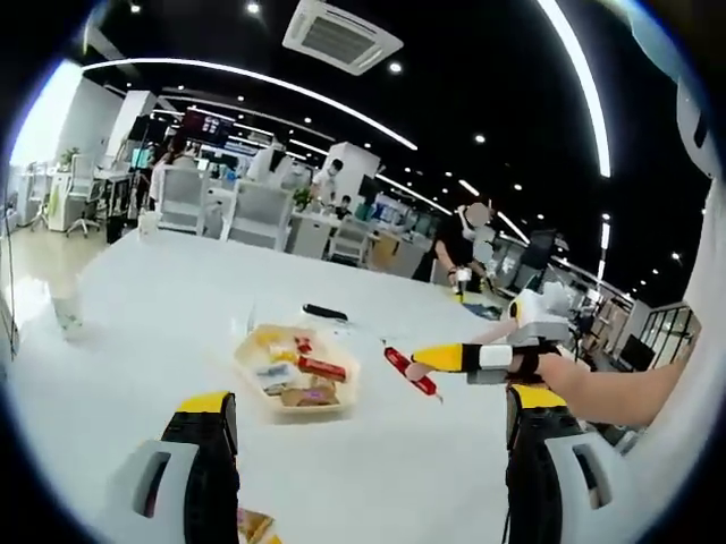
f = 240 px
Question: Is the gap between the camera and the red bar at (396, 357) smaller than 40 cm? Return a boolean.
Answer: True

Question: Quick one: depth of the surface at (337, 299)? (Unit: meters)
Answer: About 0.73 m

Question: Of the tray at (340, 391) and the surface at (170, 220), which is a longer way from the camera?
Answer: The surface at (170, 220)

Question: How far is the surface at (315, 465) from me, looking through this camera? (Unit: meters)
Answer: About 0.22 m

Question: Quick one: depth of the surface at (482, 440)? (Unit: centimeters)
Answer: About 33 cm

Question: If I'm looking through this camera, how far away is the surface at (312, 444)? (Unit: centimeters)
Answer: About 25 cm

